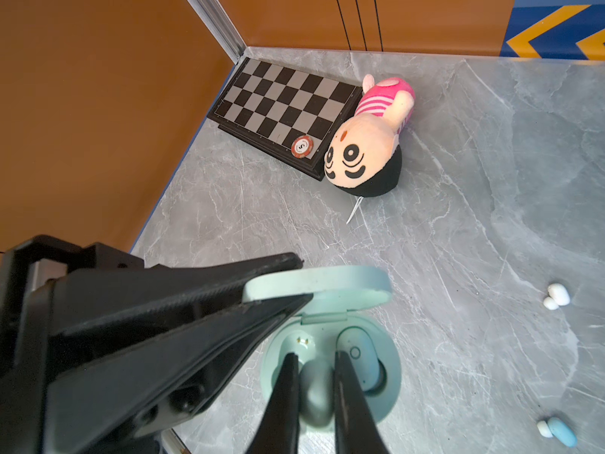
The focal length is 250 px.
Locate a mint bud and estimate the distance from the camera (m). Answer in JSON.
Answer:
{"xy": [317, 394], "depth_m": 0.094}

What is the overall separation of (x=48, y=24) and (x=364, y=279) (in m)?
0.654

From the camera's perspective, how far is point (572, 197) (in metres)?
0.282

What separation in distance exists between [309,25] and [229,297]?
1.980 ft

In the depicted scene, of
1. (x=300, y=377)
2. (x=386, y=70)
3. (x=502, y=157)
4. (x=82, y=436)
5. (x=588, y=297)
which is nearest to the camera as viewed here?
(x=82, y=436)

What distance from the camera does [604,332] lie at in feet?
0.794

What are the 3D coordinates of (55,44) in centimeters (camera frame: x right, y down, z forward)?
(-41.9, -29.4, 45.2)

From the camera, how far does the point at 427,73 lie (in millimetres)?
411

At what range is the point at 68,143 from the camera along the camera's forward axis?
50.6 centimetres

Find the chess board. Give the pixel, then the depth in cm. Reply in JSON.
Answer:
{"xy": [278, 97], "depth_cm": 49.1}

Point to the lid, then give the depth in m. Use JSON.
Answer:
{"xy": [340, 281], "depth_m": 0.087}

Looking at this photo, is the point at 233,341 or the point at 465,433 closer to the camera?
the point at 233,341

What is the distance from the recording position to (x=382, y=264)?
1.166 feet

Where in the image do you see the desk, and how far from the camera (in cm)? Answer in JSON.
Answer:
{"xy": [473, 196], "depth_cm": 32.8}

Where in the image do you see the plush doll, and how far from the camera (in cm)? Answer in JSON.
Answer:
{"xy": [364, 157], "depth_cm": 31.4}

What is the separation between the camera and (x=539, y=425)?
0.791 ft

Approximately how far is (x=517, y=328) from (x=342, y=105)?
0.375 meters

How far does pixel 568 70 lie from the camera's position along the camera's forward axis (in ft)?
1.052

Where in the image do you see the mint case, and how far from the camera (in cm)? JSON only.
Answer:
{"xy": [388, 377], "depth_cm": 9.7}

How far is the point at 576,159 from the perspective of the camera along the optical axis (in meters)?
0.290

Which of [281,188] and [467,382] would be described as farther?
[281,188]

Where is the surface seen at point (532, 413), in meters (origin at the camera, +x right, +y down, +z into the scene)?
(0.235, 0.177, 0.250)

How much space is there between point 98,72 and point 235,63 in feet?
1.070
